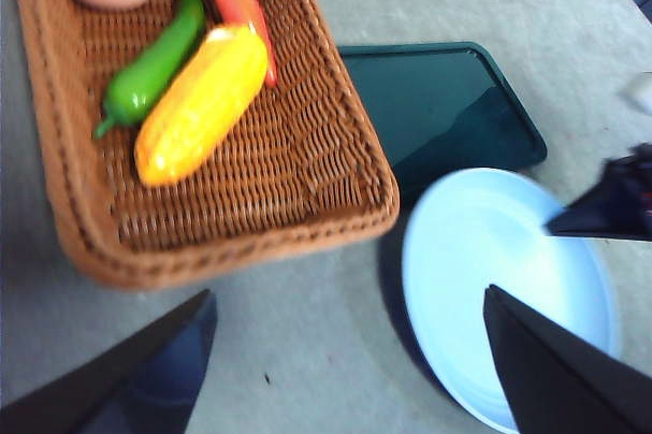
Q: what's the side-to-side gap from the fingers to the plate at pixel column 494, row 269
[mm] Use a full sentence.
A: Lining my fingers up with the plate at pixel column 494, row 269 takes a sideways move of 121 mm right.
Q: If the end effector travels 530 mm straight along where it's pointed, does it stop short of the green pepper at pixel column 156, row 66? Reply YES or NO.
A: NO.
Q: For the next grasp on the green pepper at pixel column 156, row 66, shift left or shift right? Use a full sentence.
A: From the hand's current position, the green pepper at pixel column 156, row 66 is to the left.
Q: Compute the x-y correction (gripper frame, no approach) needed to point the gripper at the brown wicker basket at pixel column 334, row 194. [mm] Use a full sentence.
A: It's 13 mm left and 59 mm down in the gripper's frame.
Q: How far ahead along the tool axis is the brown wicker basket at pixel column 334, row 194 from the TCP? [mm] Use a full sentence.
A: The axial distance from the jaws to the brown wicker basket at pixel column 334, row 194 is 219 mm.
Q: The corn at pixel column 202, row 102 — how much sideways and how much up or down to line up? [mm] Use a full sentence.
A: The alignment correction needed for the corn at pixel column 202, row 102 in the gripper's own frame is 94 mm left and 12 mm up.
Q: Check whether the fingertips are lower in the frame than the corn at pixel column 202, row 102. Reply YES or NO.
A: YES.
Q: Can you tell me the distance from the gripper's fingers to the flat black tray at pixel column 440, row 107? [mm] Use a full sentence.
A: From the fingertips, the distance to the flat black tray at pixel column 440, row 107 comes to 400 mm.
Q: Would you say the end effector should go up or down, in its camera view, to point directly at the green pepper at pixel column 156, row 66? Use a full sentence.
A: As shown by the wrist cam, the gripper reaches the green pepper at pixel column 156, row 66 in aim by moving up.
